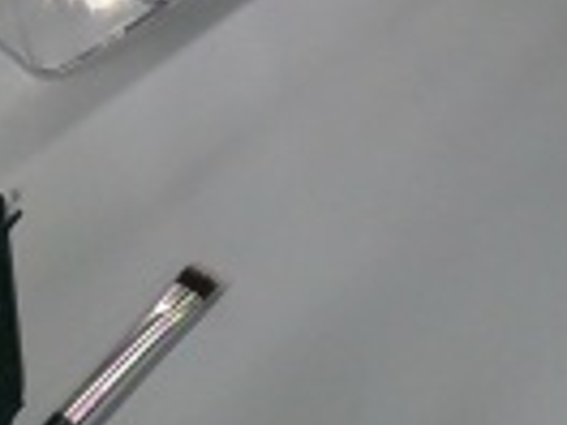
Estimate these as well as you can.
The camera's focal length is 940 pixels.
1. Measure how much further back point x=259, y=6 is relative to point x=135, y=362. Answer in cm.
7.4 centimeters
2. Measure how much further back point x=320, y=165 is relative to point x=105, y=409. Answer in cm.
4.1 centimeters
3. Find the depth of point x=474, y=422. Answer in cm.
20.0 centimeters
